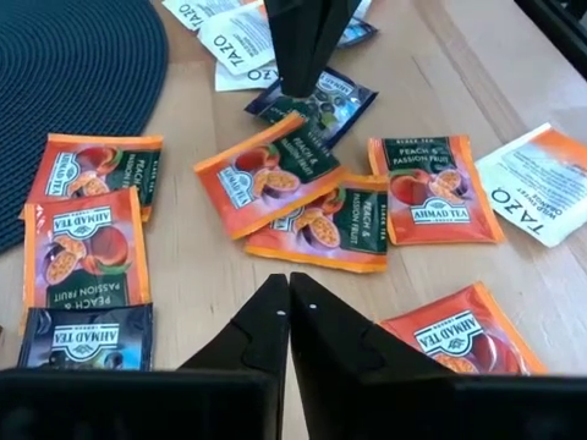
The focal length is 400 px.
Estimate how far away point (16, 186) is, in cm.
24.7
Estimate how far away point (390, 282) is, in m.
0.21
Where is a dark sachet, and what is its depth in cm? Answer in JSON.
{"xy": [97, 337], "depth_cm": 19.1}
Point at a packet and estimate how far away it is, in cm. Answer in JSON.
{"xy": [439, 205], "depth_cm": 22.8}
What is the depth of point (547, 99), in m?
0.28
